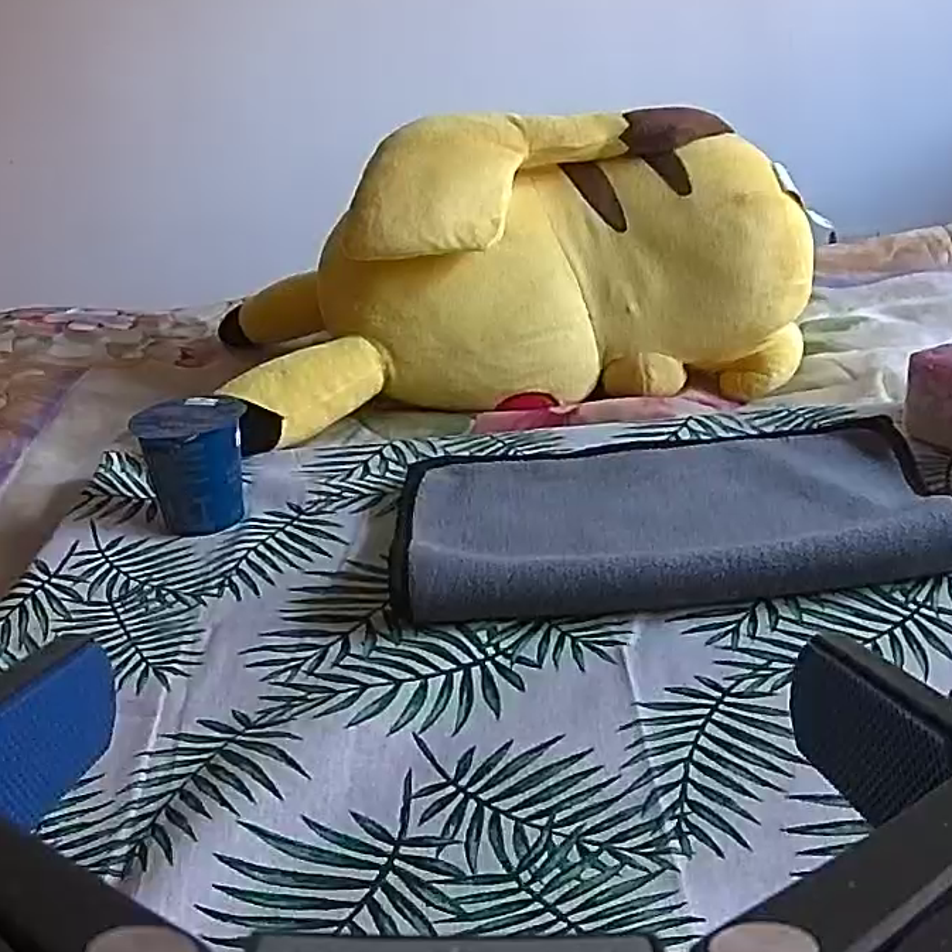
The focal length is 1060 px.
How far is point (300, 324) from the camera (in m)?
0.87
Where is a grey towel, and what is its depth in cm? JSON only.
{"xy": [668, 517], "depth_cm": 51.7}
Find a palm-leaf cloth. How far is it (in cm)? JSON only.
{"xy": [450, 763], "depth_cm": 36.7}
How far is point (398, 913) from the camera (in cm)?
29.8
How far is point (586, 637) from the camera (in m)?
0.44
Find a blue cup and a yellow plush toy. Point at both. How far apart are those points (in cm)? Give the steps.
Blue cup: at (188, 464), depth ≈ 54.3 cm
Yellow plush toy: at (565, 276), depth ≈ 72.9 cm
Gap across the image ≈ 24.7 cm
Depth gap = 72.9 - 54.3 = 18.6 cm
Distance = √(gap across the image² + depth gap²) = √(24.7² + 18.6²) = 30.9 cm
